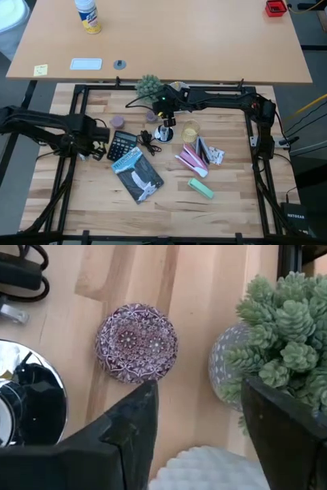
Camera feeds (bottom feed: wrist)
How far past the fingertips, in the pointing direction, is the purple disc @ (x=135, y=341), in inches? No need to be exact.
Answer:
3 inches
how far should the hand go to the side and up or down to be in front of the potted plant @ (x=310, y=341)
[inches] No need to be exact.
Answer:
Right by 3 inches / up by 0 inches
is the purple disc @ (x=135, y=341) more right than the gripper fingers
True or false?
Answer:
False
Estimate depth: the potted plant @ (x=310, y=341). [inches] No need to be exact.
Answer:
7 inches
